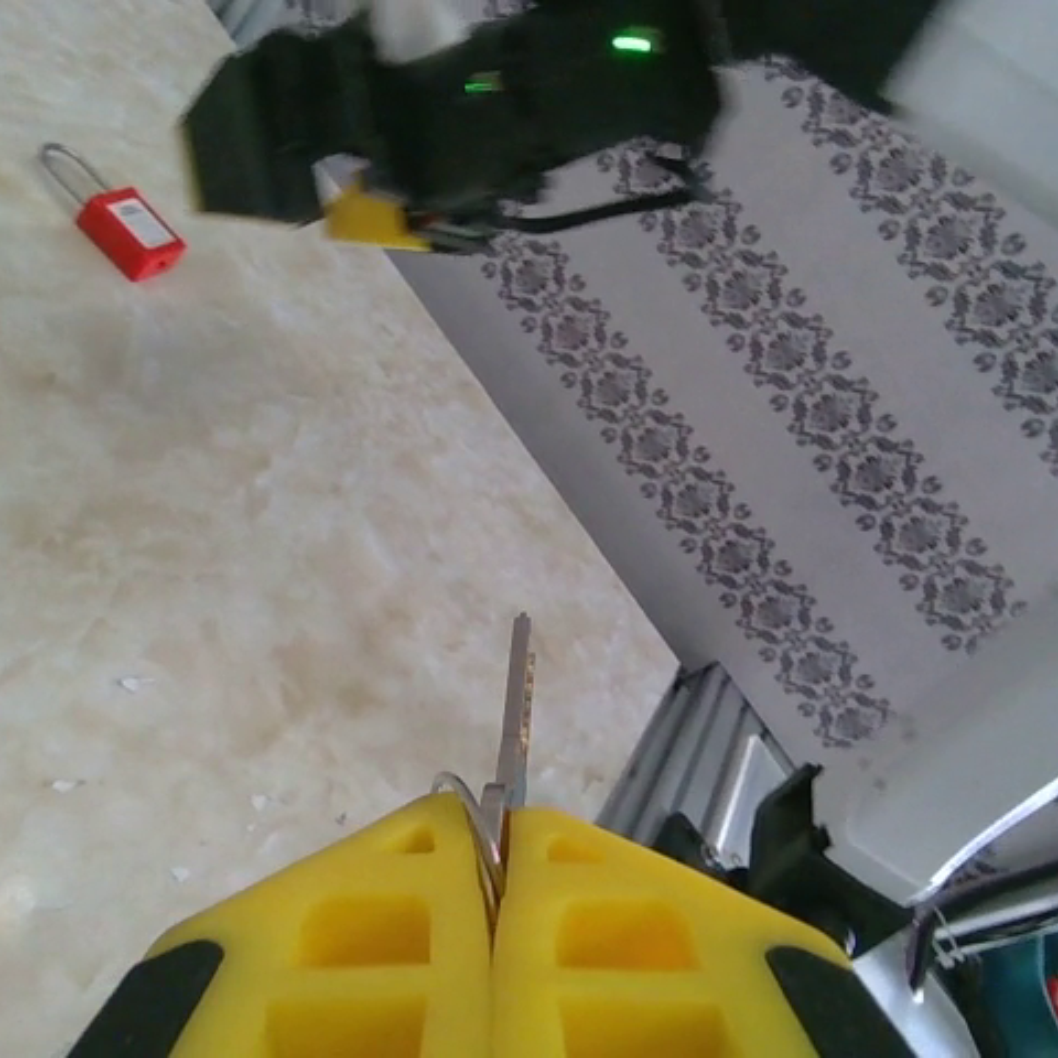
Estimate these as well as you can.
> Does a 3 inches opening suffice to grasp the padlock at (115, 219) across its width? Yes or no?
Yes
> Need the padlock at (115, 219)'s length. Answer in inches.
3.9
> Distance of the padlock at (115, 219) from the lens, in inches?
18.5
